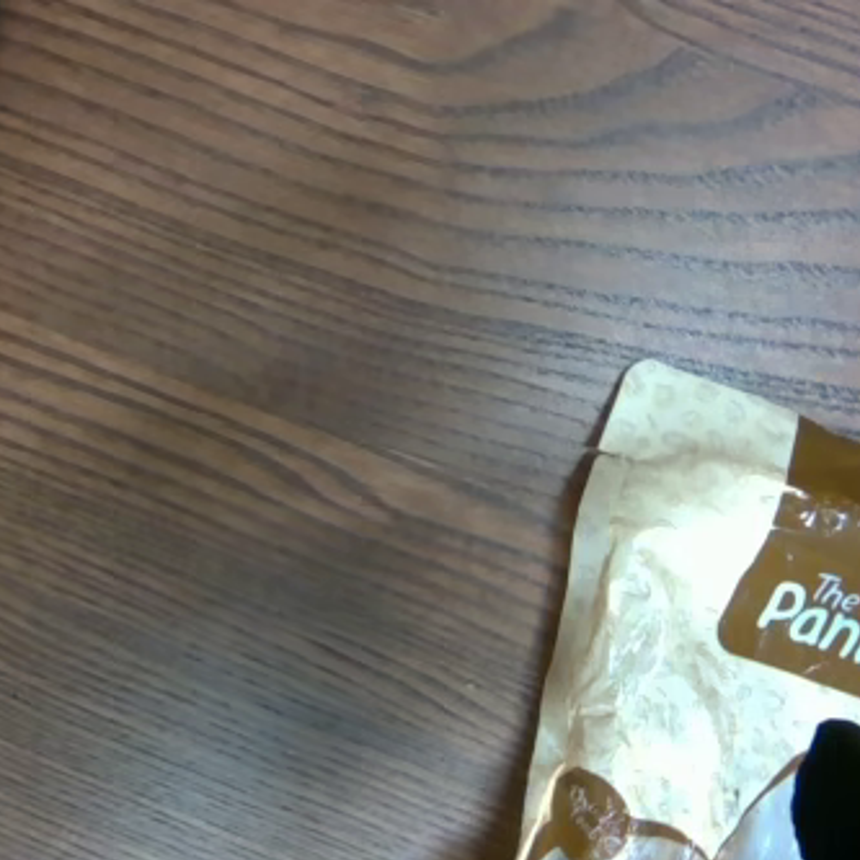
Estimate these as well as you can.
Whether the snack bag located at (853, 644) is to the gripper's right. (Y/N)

Y

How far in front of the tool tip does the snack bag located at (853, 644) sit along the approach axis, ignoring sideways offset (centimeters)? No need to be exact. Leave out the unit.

10

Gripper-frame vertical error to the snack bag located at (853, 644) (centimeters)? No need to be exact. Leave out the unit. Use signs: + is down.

6

